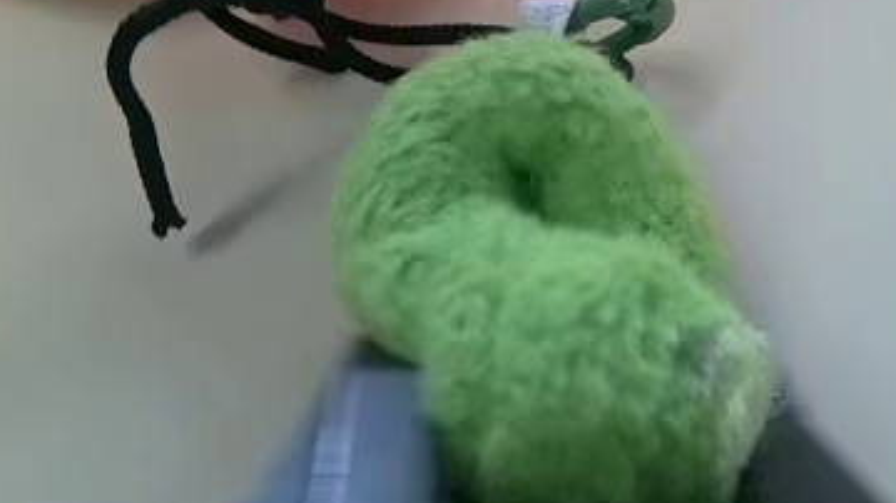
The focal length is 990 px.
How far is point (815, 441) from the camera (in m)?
0.073
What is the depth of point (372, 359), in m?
0.082
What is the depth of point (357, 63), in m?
0.120
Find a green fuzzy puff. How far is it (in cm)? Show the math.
Location: (531, 250)
Opposite edges: (437, 423), (746, 321)
Size in the image = √((746 − 437)² + (423 − 321)²) = 325 px
Real size ≈ 2.4 cm
Distance from the camera = focal length × real size / size in the image = 990 × 2.4 / 325 = 7.3 cm
